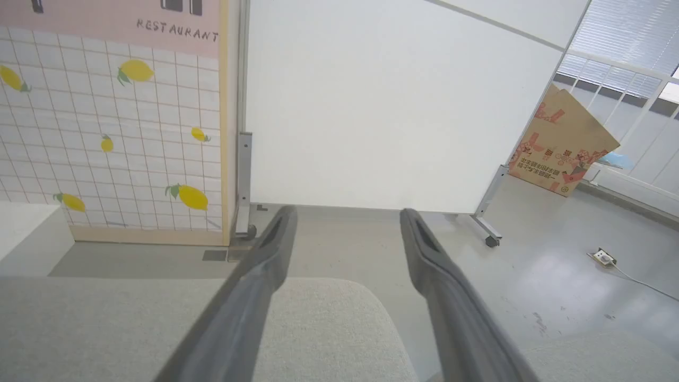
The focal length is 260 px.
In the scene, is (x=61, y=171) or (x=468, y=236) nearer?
(x=61, y=171)

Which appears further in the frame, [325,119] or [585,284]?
[585,284]

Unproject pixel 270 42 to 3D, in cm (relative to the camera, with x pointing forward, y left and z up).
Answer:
(80.3, 21.5, 45.6)

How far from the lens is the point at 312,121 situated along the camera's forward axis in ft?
3.124

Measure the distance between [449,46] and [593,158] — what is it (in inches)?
68.02

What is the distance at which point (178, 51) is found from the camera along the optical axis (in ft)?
2.021

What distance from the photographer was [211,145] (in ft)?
2.445

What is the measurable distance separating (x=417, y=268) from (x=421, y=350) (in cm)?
79.6

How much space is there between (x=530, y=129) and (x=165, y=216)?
7.961 ft

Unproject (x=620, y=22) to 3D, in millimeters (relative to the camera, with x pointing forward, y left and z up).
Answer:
(1821, -2110, 1259)

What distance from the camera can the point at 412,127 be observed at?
41.26 inches

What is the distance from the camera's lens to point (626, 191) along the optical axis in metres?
2.050

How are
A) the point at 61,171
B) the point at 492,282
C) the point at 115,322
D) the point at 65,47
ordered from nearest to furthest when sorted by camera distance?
the point at 115,322
the point at 65,47
the point at 61,171
the point at 492,282

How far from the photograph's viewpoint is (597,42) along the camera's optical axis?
1949 mm

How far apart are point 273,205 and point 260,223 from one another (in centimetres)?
10.9

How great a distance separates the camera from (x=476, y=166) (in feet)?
3.969

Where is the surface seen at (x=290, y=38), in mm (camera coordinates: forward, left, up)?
(809, 152, 471)

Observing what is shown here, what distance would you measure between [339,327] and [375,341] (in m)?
0.057

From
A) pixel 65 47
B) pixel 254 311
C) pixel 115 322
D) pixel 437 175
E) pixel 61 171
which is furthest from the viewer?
pixel 437 175

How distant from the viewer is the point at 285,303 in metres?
0.395

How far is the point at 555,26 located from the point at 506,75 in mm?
242

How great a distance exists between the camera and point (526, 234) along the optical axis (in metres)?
1.399

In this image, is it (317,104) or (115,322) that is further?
(317,104)
